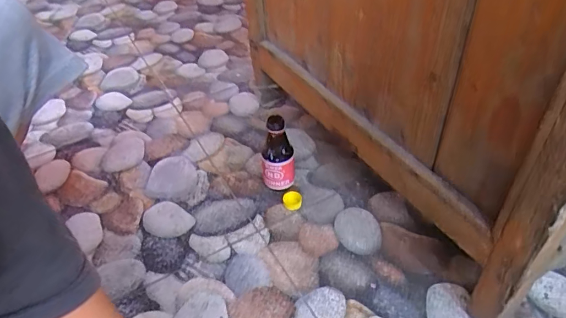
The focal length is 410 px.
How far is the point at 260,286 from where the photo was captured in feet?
1.920

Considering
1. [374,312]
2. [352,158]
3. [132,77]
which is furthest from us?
[132,77]

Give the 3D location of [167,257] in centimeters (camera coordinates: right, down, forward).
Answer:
(-17.8, 15.2, 63.6)

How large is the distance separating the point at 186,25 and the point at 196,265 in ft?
3.193

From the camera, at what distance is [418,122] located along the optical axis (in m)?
0.530

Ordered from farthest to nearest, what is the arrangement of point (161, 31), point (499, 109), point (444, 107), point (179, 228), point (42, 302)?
point (161, 31), point (179, 228), point (444, 107), point (499, 109), point (42, 302)

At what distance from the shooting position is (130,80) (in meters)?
1.084

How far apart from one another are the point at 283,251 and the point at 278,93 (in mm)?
432

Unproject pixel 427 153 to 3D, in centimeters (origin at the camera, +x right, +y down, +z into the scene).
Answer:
(18.4, -0.7, 53.2)

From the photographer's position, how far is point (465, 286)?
56.1 centimetres

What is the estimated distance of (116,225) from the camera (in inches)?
26.98

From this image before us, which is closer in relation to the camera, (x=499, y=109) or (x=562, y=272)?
(x=499, y=109)

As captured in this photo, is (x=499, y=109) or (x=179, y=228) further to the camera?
(x=179, y=228)

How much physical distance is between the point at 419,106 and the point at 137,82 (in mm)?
784

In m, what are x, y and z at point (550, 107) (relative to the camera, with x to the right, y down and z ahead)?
(0.215, -0.041, 0.336)

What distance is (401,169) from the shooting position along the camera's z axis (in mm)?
532

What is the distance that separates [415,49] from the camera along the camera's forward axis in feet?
1.979

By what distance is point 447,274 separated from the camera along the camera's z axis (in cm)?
58.0

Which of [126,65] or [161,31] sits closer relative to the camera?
[126,65]

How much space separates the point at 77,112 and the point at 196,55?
14.93 inches

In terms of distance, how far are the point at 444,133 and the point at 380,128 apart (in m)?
0.112

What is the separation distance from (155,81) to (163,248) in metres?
0.539

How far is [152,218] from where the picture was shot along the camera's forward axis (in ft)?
2.287
